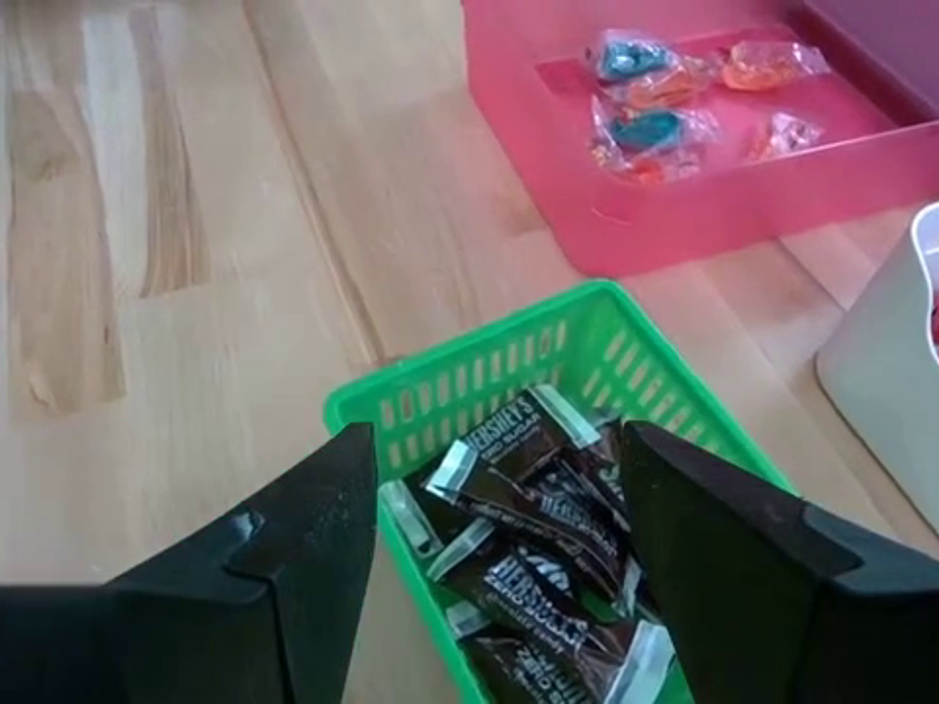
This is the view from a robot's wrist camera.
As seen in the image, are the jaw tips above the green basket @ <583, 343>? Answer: no
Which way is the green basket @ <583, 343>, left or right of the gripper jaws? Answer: right
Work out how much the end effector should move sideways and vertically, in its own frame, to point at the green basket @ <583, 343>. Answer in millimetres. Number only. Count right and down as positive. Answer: [37, 27]
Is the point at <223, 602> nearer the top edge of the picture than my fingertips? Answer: no
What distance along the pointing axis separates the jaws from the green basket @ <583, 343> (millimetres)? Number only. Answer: 130
